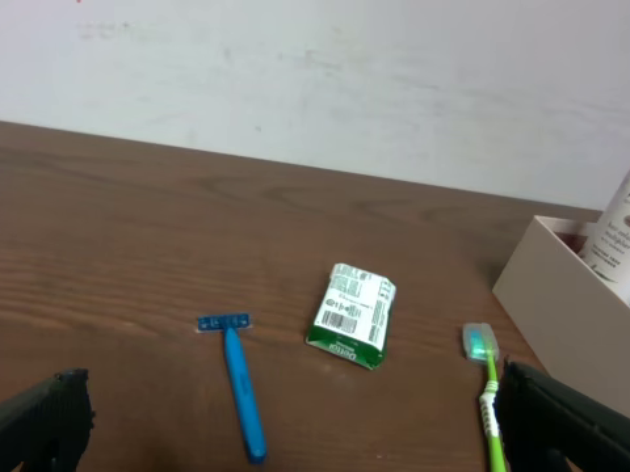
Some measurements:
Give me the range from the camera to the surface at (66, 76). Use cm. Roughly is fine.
52 centimeters
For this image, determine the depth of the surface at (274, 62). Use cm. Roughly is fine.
54 centimeters
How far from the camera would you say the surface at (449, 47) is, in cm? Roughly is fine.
56 centimeters
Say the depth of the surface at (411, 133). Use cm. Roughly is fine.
62 centimeters
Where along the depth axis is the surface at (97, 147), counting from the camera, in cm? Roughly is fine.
54 centimeters
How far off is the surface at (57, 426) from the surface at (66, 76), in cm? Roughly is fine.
57 centimeters
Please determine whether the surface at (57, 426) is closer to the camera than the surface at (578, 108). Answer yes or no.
yes
